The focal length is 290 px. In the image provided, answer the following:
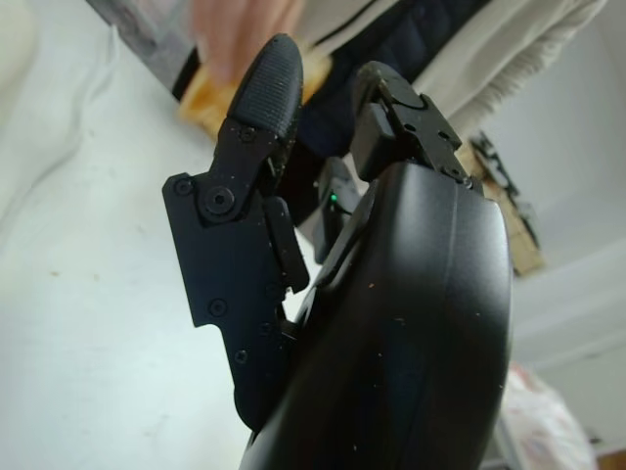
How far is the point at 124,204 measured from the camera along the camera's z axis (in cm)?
29.3

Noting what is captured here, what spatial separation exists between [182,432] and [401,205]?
0.837 ft

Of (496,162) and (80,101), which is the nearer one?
(80,101)

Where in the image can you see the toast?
[217, 91]

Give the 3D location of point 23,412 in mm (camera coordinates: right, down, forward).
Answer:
(-164, 108, 166)

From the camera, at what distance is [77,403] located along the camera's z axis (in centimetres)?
18.8

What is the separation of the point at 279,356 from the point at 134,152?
0.35m

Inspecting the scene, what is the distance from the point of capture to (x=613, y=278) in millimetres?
2544

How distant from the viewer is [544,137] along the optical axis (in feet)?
8.26

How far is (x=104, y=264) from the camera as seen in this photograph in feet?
0.81

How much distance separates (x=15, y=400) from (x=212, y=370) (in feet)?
0.47

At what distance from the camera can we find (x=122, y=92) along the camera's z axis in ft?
1.21

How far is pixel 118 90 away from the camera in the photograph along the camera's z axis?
0.37m

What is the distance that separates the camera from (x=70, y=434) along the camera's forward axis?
177 mm

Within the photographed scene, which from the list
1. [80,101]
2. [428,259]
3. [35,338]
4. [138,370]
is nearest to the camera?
[428,259]

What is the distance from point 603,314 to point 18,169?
3990 mm

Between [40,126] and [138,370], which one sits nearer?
[138,370]

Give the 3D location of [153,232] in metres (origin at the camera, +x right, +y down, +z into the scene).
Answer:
(-0.153, 0.003, 0.301)
